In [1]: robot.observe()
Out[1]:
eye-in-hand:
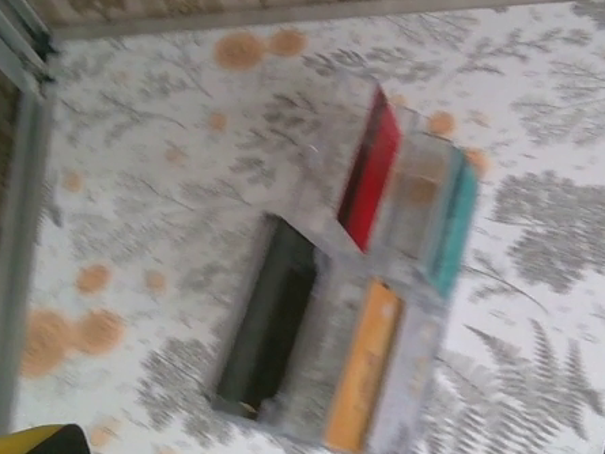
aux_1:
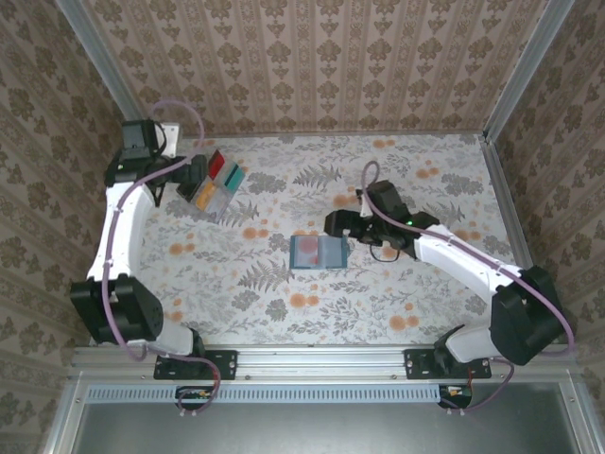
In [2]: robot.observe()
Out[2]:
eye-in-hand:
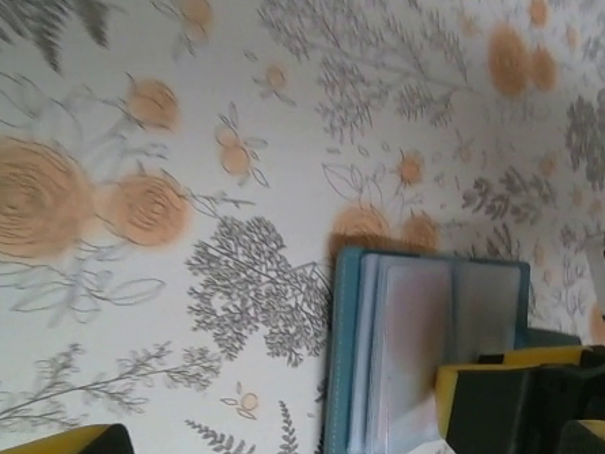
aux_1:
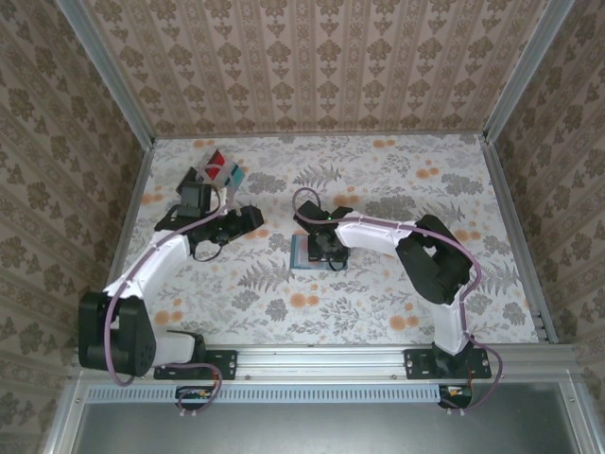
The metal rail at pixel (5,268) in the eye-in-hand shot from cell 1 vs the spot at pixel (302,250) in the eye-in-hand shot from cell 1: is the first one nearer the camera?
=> Nope
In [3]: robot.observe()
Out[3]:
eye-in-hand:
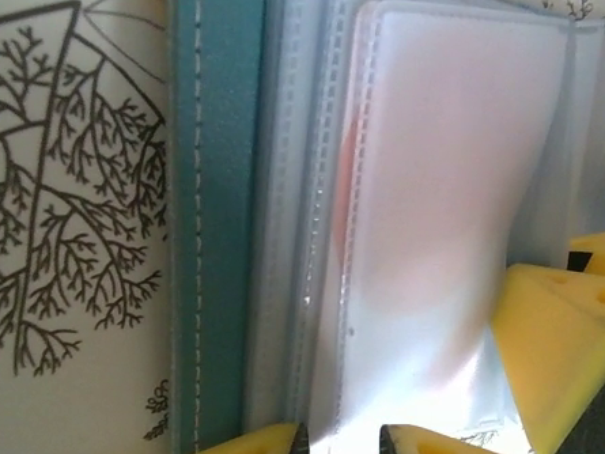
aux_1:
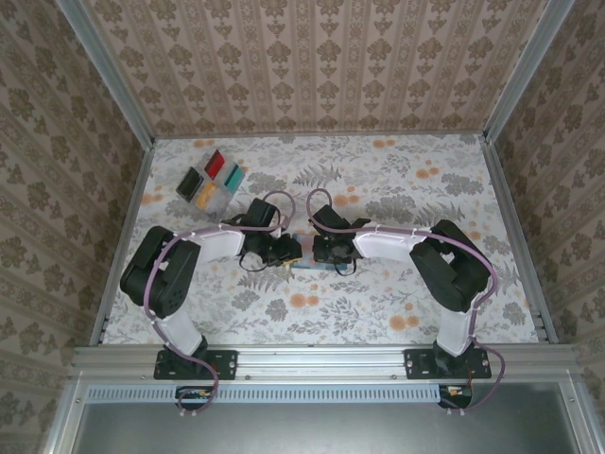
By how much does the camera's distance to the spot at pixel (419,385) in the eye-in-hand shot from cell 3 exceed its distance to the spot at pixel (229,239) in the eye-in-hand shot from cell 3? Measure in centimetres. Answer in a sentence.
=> The gap is 3.6cm.
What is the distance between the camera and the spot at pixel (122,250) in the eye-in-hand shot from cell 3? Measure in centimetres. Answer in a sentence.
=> The depth is 7.6cm.
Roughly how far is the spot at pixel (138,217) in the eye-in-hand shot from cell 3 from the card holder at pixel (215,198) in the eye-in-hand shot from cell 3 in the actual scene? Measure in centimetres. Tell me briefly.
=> Approximately 1.2cm.
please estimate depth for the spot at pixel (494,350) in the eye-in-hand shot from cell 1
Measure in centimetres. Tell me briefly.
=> Roughly 33.2cm from the viewpoint.
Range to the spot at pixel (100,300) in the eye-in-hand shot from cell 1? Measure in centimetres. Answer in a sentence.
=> It's about 37.3cm away.
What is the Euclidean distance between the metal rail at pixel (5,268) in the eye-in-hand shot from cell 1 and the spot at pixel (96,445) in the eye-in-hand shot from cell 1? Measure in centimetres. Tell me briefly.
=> Just about 14.7cm.
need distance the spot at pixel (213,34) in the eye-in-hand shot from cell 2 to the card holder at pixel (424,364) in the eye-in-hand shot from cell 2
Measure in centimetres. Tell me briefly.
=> Roughly 18.6cm in a straight line.
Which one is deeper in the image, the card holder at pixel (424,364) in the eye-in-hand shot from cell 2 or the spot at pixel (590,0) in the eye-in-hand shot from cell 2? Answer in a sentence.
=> That's the spot at pixel (590,0) in the eye-in-hand shot from cell 2.
